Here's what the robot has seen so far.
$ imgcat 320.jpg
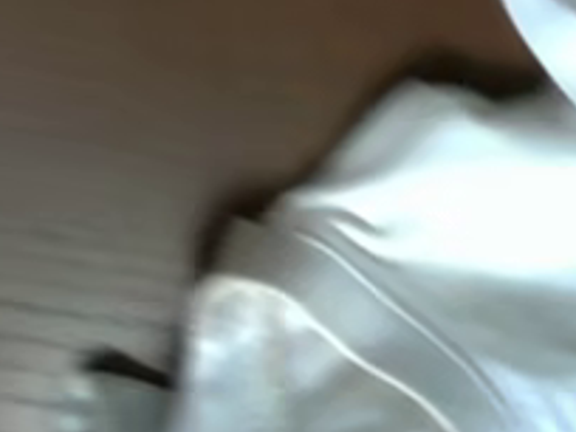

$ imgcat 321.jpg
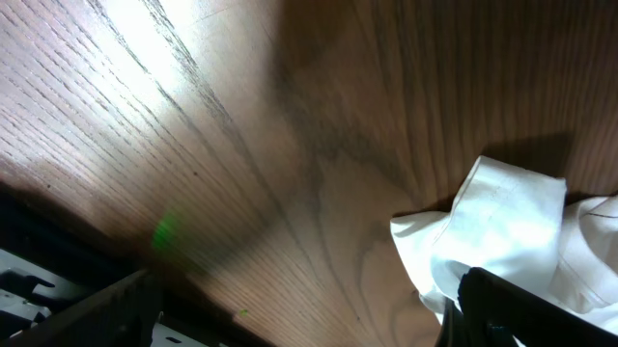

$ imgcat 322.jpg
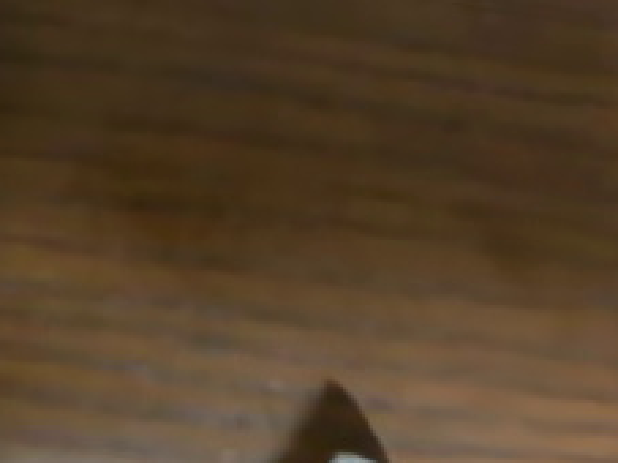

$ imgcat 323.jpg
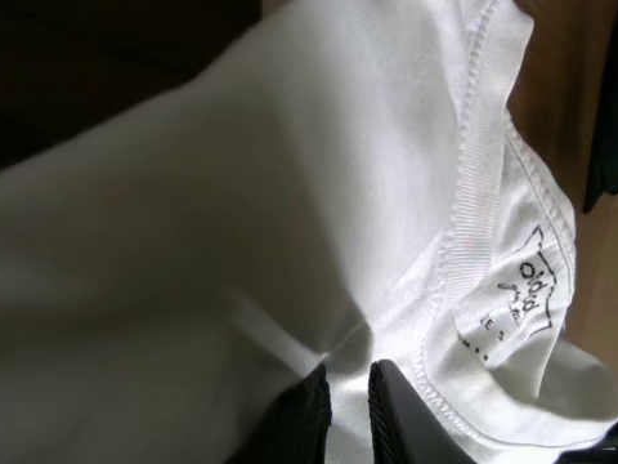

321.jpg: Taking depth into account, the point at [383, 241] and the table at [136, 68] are 17.7 cm apart.
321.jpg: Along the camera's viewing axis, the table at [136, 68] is 12.5 cm out.
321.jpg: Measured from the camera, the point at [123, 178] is 16.5 cm away.
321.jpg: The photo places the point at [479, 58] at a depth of 12.9 cm.
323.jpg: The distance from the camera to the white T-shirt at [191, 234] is 9.0 cm.
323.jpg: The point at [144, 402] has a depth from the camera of 8.8 cm.
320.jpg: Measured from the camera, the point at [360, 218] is 22.9 cm away.
